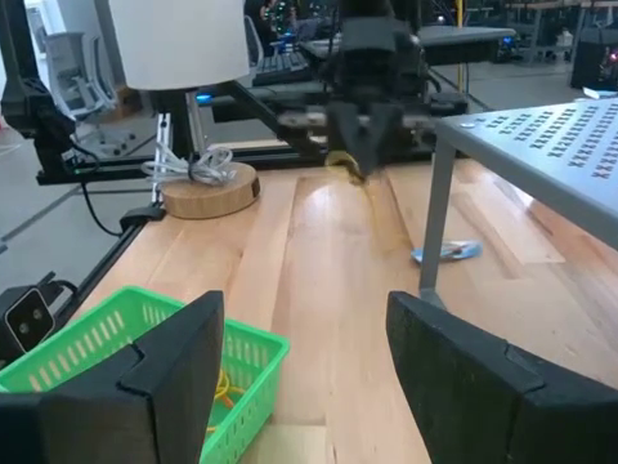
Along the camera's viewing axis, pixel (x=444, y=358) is 8.3 centimeters out.
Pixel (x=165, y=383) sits 6.0 centimeters from the camera.
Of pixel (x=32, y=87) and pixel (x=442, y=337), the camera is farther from pixel (x=32, y=87).
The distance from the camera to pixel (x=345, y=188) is 60.8 centimeters.
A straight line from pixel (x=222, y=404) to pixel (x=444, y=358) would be 23.7 centimeters long.
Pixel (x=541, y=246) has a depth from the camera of 44.2 centimeters.
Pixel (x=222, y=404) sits 28.2 centimeters from the camera.
